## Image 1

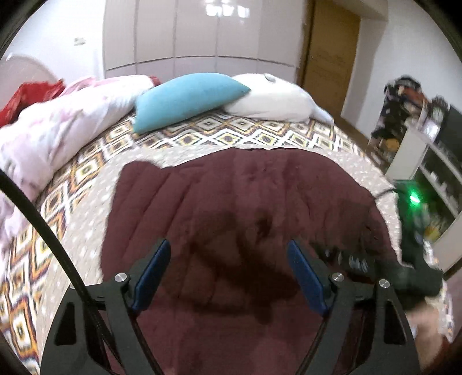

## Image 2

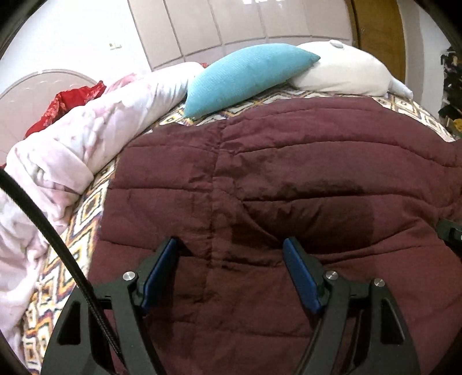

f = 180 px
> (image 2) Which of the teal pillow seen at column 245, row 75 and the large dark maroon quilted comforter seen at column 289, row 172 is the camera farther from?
The teal pillow.
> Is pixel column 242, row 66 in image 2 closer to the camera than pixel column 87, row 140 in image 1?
Yes.
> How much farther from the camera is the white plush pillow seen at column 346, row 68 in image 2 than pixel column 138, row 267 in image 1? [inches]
10.4 inches.
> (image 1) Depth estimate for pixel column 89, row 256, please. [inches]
8.4 inches.
